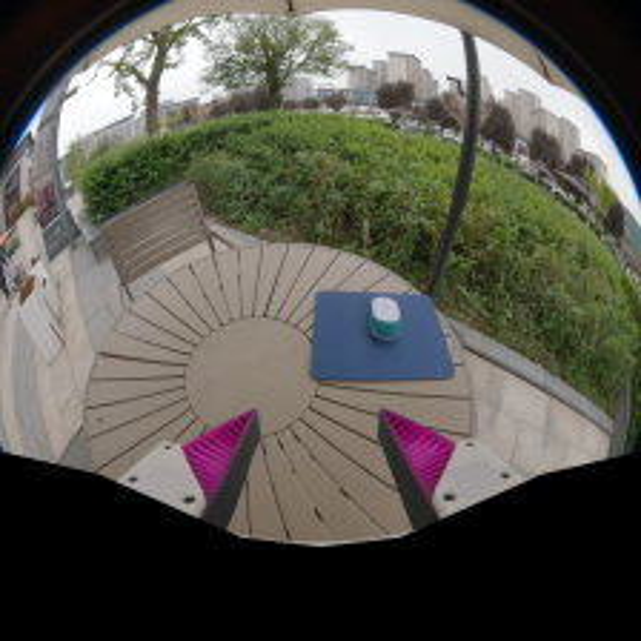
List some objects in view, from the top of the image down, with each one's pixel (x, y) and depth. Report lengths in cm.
- brown slatted chair: [167, 224], 86.2 cm
- blue placemat: [341, 344], 44.2 cm

